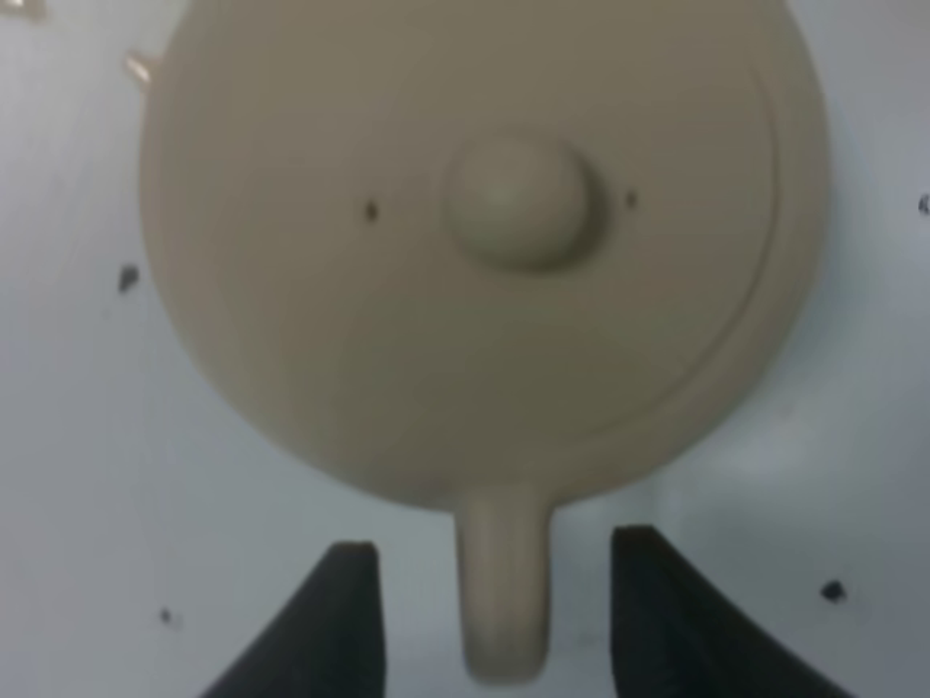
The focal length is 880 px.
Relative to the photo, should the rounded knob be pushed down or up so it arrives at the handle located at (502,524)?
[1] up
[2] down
[2]
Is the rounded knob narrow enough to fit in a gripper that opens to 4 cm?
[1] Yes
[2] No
[1]
